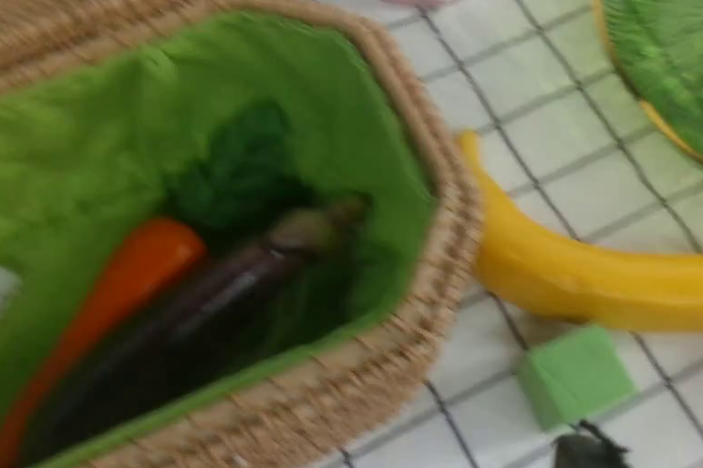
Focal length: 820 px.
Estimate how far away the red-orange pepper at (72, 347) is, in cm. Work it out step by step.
True span ≈ 10.6 cm
Edges: (4, 422), (185, 225)
Span in the image = sqrt((185 - 4)^2 + (422 - 225)^2) = 268 px
Depth = focal length * true span / span in the image = 820 * 10.6 / 268 = 32.4 cm
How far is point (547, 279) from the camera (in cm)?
34.9
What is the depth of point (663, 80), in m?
0.415
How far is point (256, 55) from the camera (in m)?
0.304
